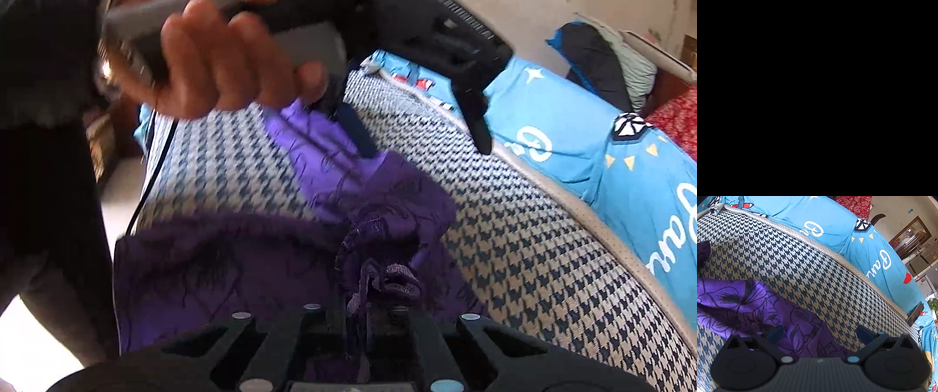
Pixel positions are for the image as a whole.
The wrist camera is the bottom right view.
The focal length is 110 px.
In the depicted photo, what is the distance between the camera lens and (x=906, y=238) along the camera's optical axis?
3.003m

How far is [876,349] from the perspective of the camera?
2.71 inches

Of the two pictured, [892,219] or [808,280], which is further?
[892,219]

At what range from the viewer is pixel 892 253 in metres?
0.361

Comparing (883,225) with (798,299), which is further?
(883,225)

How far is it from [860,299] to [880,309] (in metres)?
0.117

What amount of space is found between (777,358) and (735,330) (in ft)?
0.503

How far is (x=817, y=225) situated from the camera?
33.2cm

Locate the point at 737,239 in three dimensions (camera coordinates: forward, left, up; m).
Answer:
(0.214, 0.230, 0.167)

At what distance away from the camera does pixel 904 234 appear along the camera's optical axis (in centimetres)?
284.6

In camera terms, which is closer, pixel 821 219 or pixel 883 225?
pixel 821 219

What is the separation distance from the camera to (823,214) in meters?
0.305

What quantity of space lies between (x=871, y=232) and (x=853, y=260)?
0.446 ft

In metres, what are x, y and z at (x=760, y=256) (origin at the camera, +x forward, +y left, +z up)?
(0.242, 0.152, 0.111)

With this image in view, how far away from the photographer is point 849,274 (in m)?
0.386

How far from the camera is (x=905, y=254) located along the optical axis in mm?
2857

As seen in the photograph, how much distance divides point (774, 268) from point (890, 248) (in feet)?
1.440

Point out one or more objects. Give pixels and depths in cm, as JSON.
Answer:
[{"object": "houndstooth-patterned woven bedcover", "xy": [790, 259], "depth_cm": 28.3}, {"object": "crumpled purple floral-print garment", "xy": [742, 304], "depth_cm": 16.7}]
